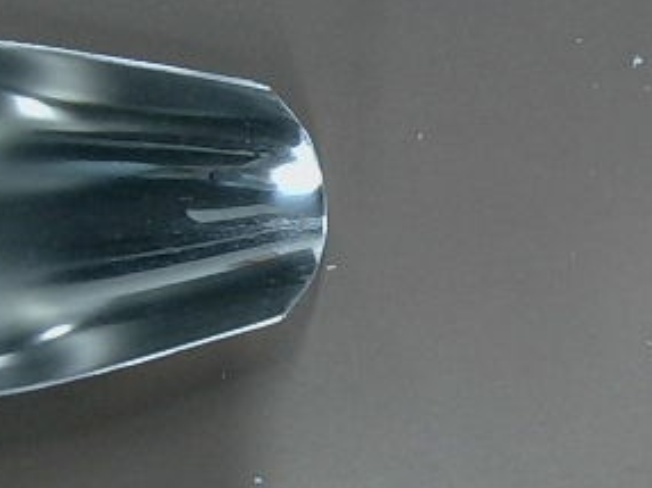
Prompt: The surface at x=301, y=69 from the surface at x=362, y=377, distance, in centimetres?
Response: 9.7

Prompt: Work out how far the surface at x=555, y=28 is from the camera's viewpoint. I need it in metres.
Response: 0.322

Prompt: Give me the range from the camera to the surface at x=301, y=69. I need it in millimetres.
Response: 331

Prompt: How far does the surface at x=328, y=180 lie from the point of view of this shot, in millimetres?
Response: 331

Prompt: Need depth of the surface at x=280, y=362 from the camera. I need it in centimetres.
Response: 33.4

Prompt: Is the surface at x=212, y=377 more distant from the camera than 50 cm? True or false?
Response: false

